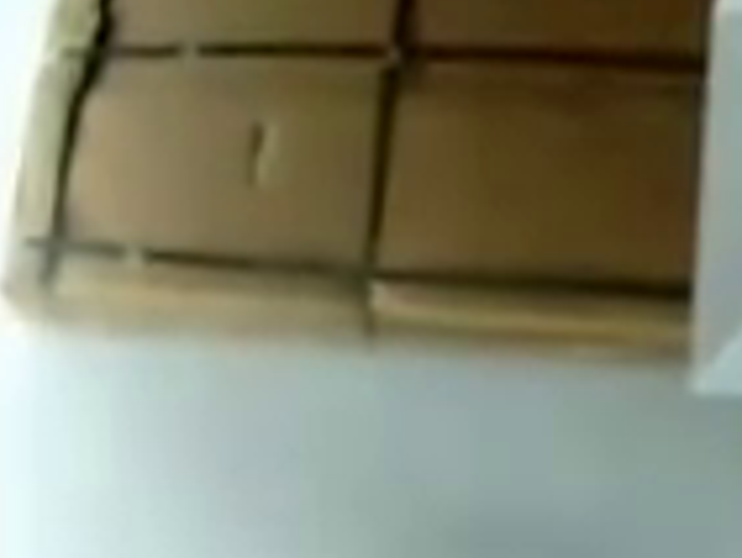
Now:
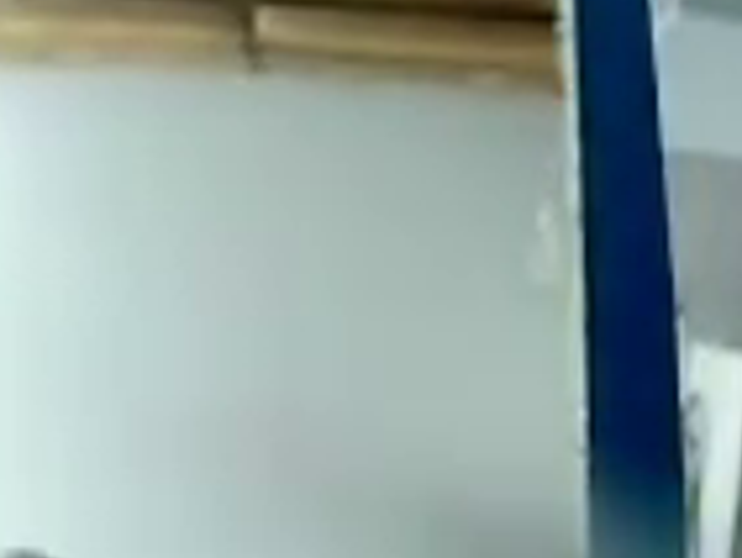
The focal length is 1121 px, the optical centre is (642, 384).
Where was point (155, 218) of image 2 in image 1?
[278, 483]
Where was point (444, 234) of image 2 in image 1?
[557, 498]
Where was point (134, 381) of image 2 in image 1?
out of view
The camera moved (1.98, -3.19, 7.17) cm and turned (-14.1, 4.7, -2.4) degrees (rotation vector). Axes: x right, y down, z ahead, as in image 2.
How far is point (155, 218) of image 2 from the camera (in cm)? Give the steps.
Match in image 1: (278, 483)
Lens distortion: too large to triangulate
Depth by eye ~ 143.7 cm
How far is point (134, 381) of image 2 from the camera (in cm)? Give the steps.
Match in image 1: out of view, so can't triangulate
Depth by eye ~ 145.2 cm
